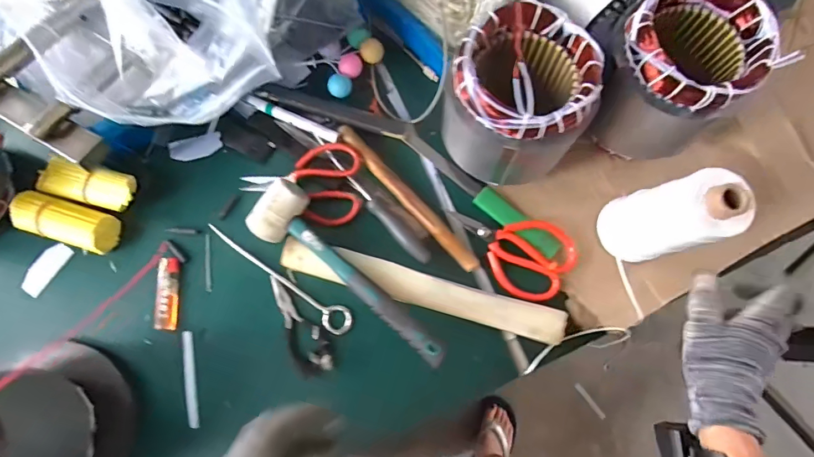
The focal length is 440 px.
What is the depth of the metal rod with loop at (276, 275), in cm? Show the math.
Opposite edges: (211, 223), (344, 334)
Physical span ≈ 21.5 cm
Span in pixels = √((344 − 211)² + (334 − 223)²) = 173 px
Depth = focal length × physical span / span in pixels = 440 × 21.5 / 173 = 54.7 cm
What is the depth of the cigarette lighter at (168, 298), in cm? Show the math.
Opposite edges: (171, 256), (164, 330)
Physical span ≈ 9.2 cm
Span in pixels = √((171 − 164)² + (330 − 256)²) = 74 px
Depth = focal length × physical span / span in pixels = 440 × 9.2 / 74 = 54.7 cm
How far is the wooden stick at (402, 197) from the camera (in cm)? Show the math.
Opposite edges: (339, 126), (476, 269)
Physical span ≈ 25.0 cm
Span in pixels = √((476 − 339)² + (269 − 126)²) = 198 px
Depth = focal length × physical span / span in pixels = 440 × 25.0 / 198 = 55.6 cm
